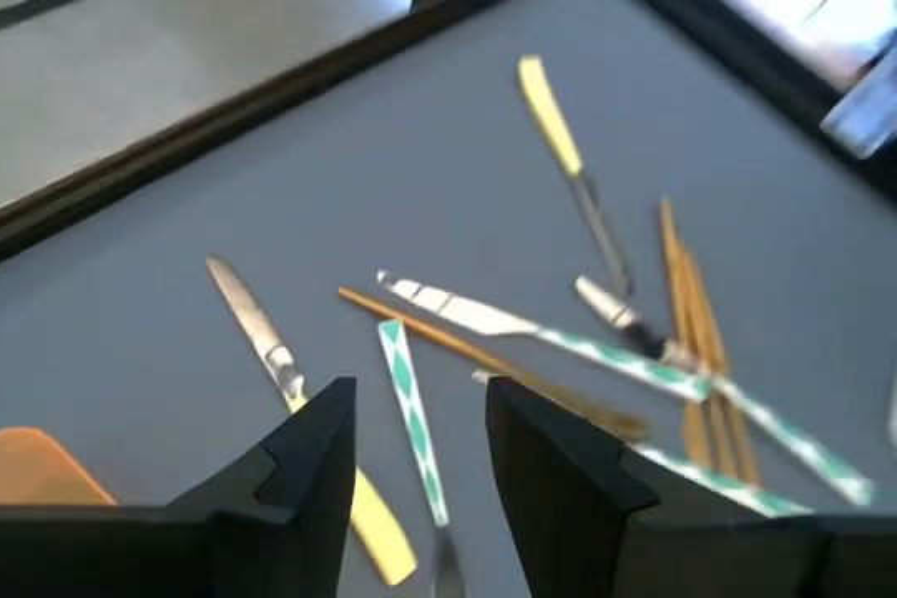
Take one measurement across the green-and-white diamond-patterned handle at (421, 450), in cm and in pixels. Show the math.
Actual span ≈ 12.1 cm
Opposite edges: (389, 320), (440, 526)
Apparent span = √((440 - 389)² + (526 - 320)²) = 212 px
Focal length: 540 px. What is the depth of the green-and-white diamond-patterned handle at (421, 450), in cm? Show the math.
Distance = focal length × actual span / apparent span = 540 × 12.1 / 212 = 30.8 cm
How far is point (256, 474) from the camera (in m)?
0.065
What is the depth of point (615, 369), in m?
0.354
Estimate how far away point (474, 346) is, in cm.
34.2
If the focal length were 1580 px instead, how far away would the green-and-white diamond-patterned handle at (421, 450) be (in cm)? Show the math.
Distance = focal length × actual span / apparent span = 1580 × 12.1 / 212 = 90.2 cm
